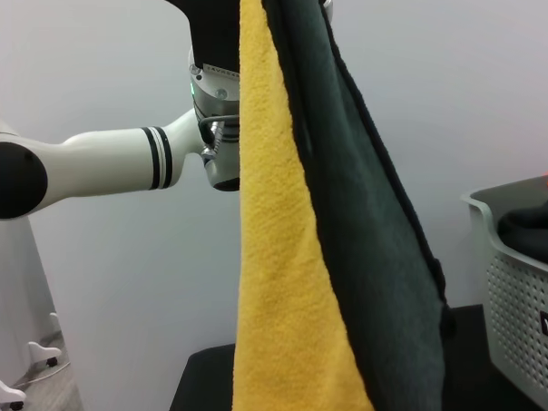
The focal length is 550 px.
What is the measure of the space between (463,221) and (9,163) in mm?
550

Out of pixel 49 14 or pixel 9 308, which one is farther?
pixel 9 308

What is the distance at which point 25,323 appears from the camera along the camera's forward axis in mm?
2805

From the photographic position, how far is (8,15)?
0.713m

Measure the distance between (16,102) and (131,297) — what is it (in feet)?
0.992

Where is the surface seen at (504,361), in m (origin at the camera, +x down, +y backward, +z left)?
(0.154, -0.545, -0.227)

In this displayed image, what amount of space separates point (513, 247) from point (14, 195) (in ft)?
1.346

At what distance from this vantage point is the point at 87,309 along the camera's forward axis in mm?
795

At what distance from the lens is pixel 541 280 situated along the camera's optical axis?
0.449 m

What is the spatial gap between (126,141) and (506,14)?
0.493 m

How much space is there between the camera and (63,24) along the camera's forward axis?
70.9 centimetres

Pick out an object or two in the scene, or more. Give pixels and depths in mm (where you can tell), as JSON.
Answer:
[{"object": "towel", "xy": [281, 302]}, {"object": "box", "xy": [517, 276], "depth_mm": 483}]

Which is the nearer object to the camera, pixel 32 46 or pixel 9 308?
pixel 32 46

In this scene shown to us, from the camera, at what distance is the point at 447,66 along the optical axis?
693 mm

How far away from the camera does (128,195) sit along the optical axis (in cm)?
74.8

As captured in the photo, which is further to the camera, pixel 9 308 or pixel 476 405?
pixel 9 308

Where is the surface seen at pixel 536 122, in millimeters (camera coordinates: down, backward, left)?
(-105, -703, -334)

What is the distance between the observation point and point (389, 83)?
27.50 inches
